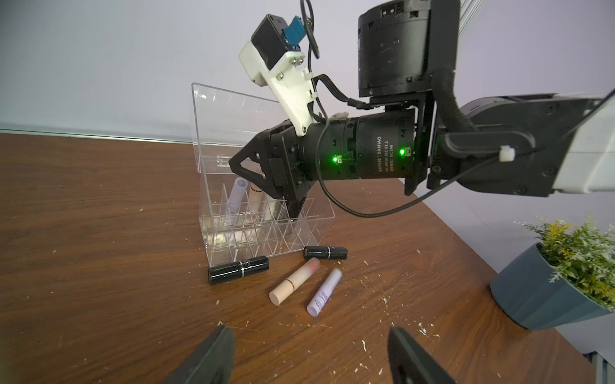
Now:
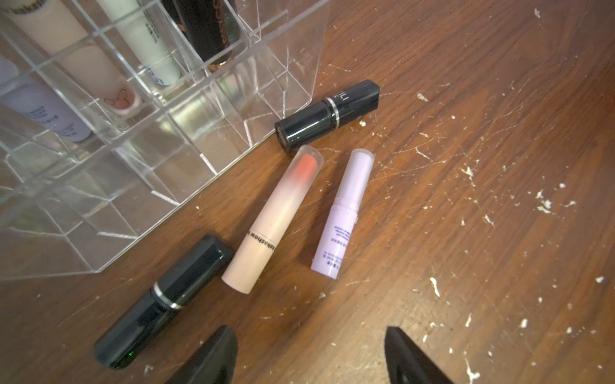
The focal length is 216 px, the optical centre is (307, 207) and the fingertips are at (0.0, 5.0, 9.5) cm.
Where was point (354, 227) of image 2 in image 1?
[328, 301]
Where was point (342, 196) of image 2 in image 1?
[327, 283]
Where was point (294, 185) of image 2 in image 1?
[308, 269]
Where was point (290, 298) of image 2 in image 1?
[293, 319]
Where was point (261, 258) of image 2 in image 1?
[289, 291]
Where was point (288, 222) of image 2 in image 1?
[302, 283]
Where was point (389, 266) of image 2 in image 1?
[342, 325]
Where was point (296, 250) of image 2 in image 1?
[300, 300]
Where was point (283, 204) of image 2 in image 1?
[302, 274]
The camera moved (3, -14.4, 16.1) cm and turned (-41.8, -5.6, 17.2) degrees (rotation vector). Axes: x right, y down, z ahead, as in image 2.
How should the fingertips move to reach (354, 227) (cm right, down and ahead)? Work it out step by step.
In image 1: (328, 301)
Lens distortion: small, but non-square pixels can throw off triangulation
Estimated depth ≈ 15.4 cm
Right of the camera = (x - centre x) * depth / focal length = (354 - 307) * 15.4 / 216 = 3.4 cm
Down from the camera = (y - centre y) * depth / focal length = (227 - 207) * 15.4 / 216 = 1.4 cm
Offset = (right, down, depth) - fingertips = (3.4, 1.4, 15.4) - (0.0, 5.0, 9.5) = (3.4, -3.6, 5.9) cm
Is that point where the fingertips would close? no
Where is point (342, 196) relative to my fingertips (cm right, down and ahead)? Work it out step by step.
In image 1: (327, 283)
Lens distortion: small, but non-square pixels can throw off triangulation
Estimated depth ≈ 14.1 cm
Right of the camera = (x - centre x) * depth / focal length = (342 - 307) * 14.1 / 216 = 2.3 cm
Down from the camera = (y - centre y) * depth / focal length = (196 - 207) * 14.1 / 216 = -0.7 cm
Offset = (right, down, depth) - fingertips = (2.3, -0.7, 14.1) - (0.0, 5.0, 9.5) = (2.3, -5.7, 4.6) cm
Is that point where the fingertips would close? no
